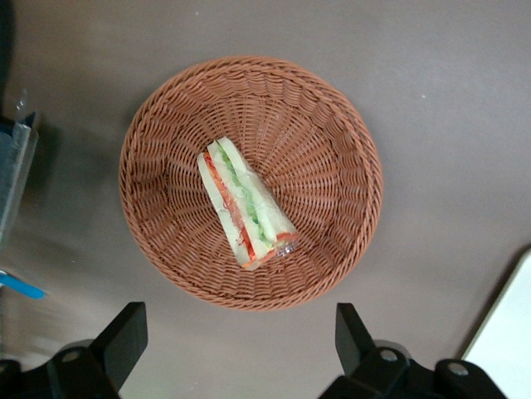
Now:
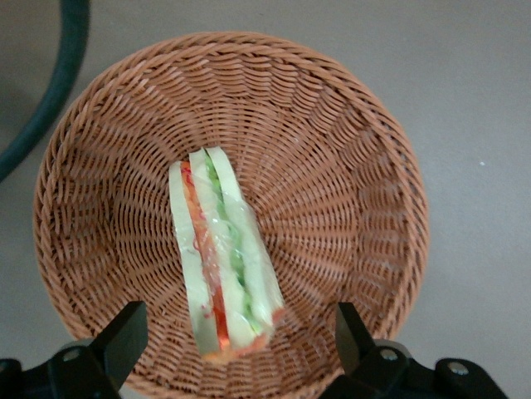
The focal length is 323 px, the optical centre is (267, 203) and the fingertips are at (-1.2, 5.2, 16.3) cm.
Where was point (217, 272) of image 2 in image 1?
[241, 219]
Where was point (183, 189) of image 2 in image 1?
[209, 172]
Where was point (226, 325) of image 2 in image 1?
[252, 247]
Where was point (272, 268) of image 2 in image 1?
[278, 209]
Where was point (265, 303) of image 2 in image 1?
[271, 230]
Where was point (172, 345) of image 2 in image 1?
[230, 274]
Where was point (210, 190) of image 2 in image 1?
[226, 169]
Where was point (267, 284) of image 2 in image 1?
[271, 219]
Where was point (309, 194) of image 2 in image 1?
[295, 153]
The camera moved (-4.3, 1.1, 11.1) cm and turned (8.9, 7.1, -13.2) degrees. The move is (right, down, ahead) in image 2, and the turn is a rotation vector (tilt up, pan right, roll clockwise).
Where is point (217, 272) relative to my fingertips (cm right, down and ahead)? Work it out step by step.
Match in image 1: (241, 219)
Lens distortion: small
Without the rotation = (241, 219) rotated by (-8.9, -7.1, 13.2) degrees = (190, 259)
Parallax in x = 190 - 217 = -27 px
Pixels from centre = 190 - 267 = -77 px
Depth = (focal length * move right - pixels from centre * move ahead) / parallax = (323 * (-4.3) - (-77) * 11.1) / (-27) = (-1388.9 - (-854.7)) / (-27) = -534.2 / (-27) = 19.8 cm
Right of the camera = (x - centre x) * depth / focal length = (217 - 267) * 19.8 / 323 = -3.1 cm
Down from the camera = (y - centre y) * depth / focal length = (272 - 203) * 19.8 / 323 = 4.2 cm
From the fingertips = (right, down, depth) - fingertips = (-3.1, 4.2, 19.8) - (-1.2, 5.2, 16.3) = (-1.9, -1.0, 3.5) cm
Between the fingers? no
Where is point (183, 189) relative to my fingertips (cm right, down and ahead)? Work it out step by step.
Match in image 1: (209, 172)
Lens distortion: small
Without the rotation = (209, 172) rotated by (-8.9, -7.1, 13.2) degrees = (170, 204)
Parallax in y = 204 - 189 = 15 px
Pixels from centre = 204 - 203 = 1 px
Depth = (focal length * move down - pixels from centre * move ahead) / parallax = (323 * 1.1 - 1 * 11.1) / 15 = (355.3 - 11.1) / 15 = 344.2 / 15 = 22.9 cm
Right of the camera = (x - centre x) * depth / focal length = (183 - 267) * 22.9 / 323 = -6.0 cm
Down from the camera = (y - centre y) * depth / focal length = (189 - 203) * 22.9 / 323 = -1.0 cm
From the fingertips = (right, down, depth) - fingertips = (-6.0, -1.0, 22.9) - (-1.2, 5.2, 16.3) = (-4.8, -6.2, 6.6) cm
Between the fingers? no
